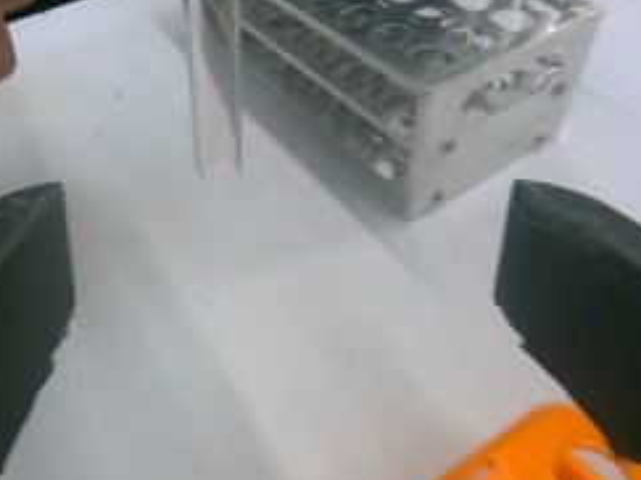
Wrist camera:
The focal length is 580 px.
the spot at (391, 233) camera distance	11 in
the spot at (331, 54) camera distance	11 in
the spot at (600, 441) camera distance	6 in
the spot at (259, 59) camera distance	14 in
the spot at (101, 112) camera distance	14 in
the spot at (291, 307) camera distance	10 in
